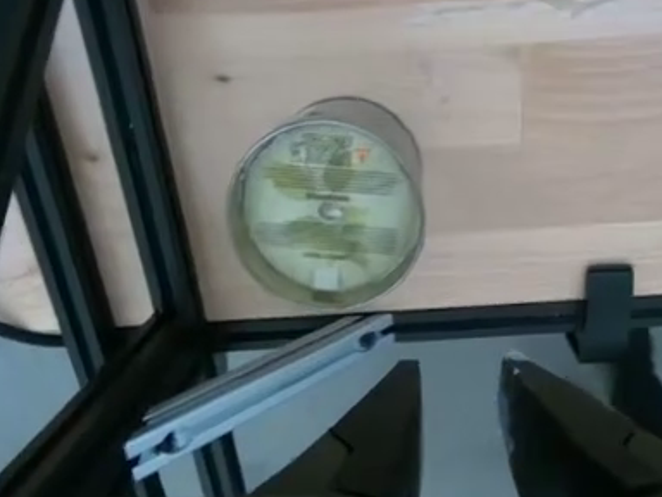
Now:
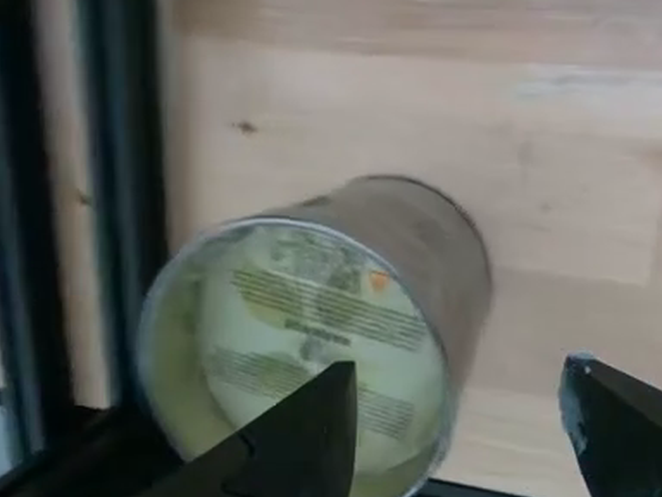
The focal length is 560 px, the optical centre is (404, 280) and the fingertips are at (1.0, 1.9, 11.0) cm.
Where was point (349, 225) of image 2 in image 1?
[341, 121]
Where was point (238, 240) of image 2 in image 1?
[266, 148]
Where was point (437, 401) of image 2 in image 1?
[411, 221]
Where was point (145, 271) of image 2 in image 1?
[165, 201]
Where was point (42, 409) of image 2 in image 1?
[95, 330]
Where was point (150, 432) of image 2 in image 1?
[196, 322]
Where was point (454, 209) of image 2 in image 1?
[387, 112]
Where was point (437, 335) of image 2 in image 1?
[409, 178]
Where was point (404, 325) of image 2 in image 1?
[382, 179]
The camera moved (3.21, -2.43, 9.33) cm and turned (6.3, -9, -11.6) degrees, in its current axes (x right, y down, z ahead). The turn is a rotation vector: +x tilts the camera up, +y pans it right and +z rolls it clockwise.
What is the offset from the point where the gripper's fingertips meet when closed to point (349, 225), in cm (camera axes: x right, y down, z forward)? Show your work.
Match in image 1: (341, 121)
Lens distortion: small
Corrected for the turn = (341, 121) rotated by (-6.3, 9, 11.6) degrees = (455, 185)
Parallax in x = 455 - 349 = 106 px
Pixels from centre = 455 - 404 = 51 px
Depth = (focal length × move right - pixels from centre × move ahead) / parallax = (560 × 3.21 - 51 × 9.33) / 106 = (1797.6 - 475.83) / 106 = 1321.77 / 106 = 12.5 cm
Right of the camera = (x - centre x) × depth / focal length = (349 - 404) × 12.5 / 560 = -1.2 cm
Down from the camera = (y - centre y) × depth / focal length = (225 - 280) × 12.5 / 560 = -1.2 cm
From the fingertips = (right, down, depth) - fingertips = (-1.2, -1.2, 12.5) - (1.0, 1.9, 11.0) = (-2.2, -3.1, 1.5) cm
Would closing now pinch that exact spot? no
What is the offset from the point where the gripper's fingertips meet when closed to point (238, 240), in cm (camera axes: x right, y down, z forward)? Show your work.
Match in image 1: (266, 148)
Lens distortion: small
Corrected for the turn = (266, 148) rotated by (-6.3, 9, 11.6) degrees = (380, 198)
Parallax in x = 380 - 238 = 142 px
Pixels from centre = 380 - 404 = -24 px
Depth = (focal length × move right - pixels from centre × move ahead) / parallax = (560 × 3.21 - (-24) × 9.33) / 142 = (1797.6 - (-223.92)) / 142 = 2021.52 / 142 = 14.2 cm
Right of the camera = (x - centre x) × depth / focal length = (238 - 404) × 14.2 / 560 = -4.2 cm
Down from the camera = (y - centre y) × depth / focal length = (240 - 280) × 14.2 / 560 = -1.0 cm
From the fingertips = (right, down, depth) - fingertips = (-4.2, -1.0, 14.2) - (1.0, 1.9, 11.0) = (-5.2, -2.9, 3.2) cm
Would closing now pinch that exact spot? no
